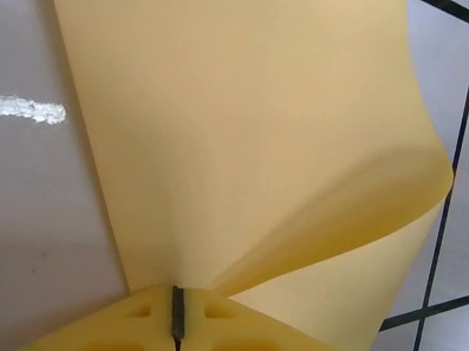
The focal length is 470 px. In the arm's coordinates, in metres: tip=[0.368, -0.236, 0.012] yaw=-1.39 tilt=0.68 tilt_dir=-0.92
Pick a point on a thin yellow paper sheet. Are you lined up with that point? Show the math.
Thin yellow paper sheet: pixel (272, 162)
Where the gripper would land if lowered vertically: (169, 305)
Error right in the picture ≈ 0.026 m
Error up in the picture ≈ 0.028 m
Picture right, in the arm's axes = (cos(yaw), sin(yaw)) = (cos(-1.39), sin(-1.39)) = (0.180, -0.984)
Picture up, in the arm's axes = (-sin(yaw), cos(yaw)) = (0.984, 0.180)
Move = error right · picture right + error up · picture up = 0.026 · (0.180, -0.984) + 0.028 · (0.984, 0.180) = (0.032, -0.021) m
Target = tip + move = (0.368, -0.236) + (0.032, -0.021) = (0.400, -0.257) m
Distance to move = √(0.032² + (-0.021)²) = 0.038 m
Lined up (within 0.02 m)? 0.038 ≥ 0.02, so no
